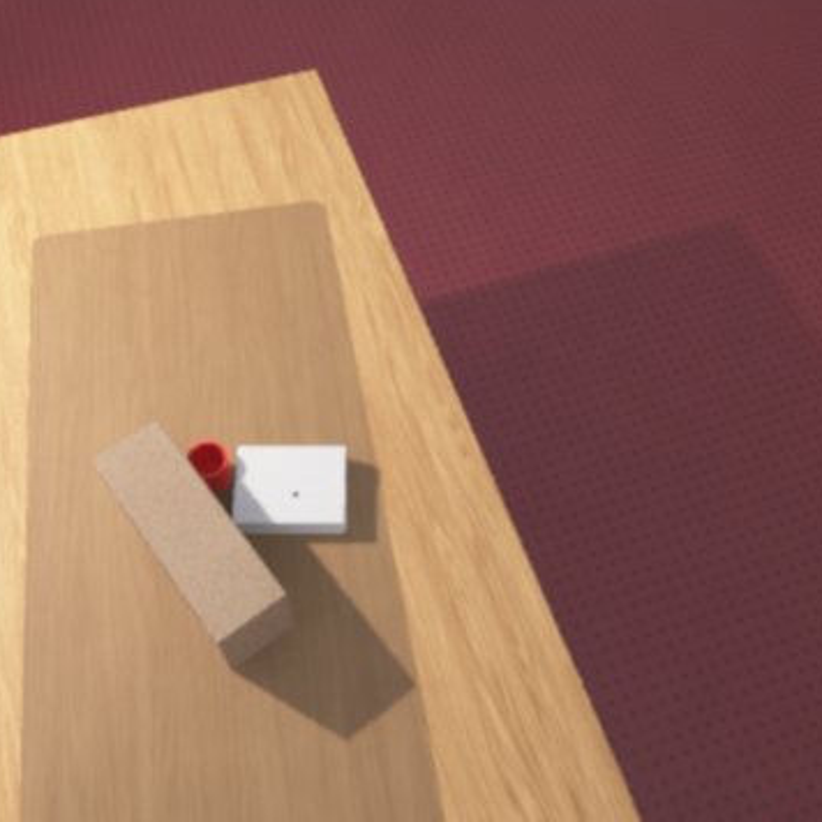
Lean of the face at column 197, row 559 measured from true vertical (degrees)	90
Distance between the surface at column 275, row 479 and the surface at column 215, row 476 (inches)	2
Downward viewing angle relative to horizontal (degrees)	60
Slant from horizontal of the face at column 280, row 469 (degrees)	0
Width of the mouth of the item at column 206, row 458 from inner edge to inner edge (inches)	1
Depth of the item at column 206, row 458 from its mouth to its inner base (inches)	1
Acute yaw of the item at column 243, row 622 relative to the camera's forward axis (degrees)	42
